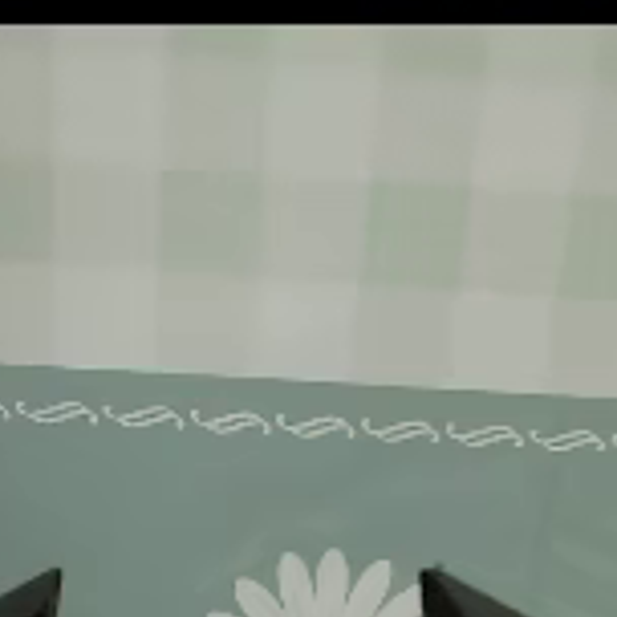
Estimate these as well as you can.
Is the point at (367, 460) less than 700 mm from the camera? Format: JSON Answer: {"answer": true}
How far is the point at (22, 481) away from the point at (614, 464) in millimeters? Format: JSON Answer: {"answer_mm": 262}
Along the viewing direction, how far away is the point at (606, 338) in millimeters? Format: JSON Answer: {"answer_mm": 412}
Could you estimate how far the point at (614, 464) is from the camera in millimeters? Format: JSON Answer: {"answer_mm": 422}
Is the gap between the camera and the point at (468, 217) smaller than 600 mm? Format: JSON Answer: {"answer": true}
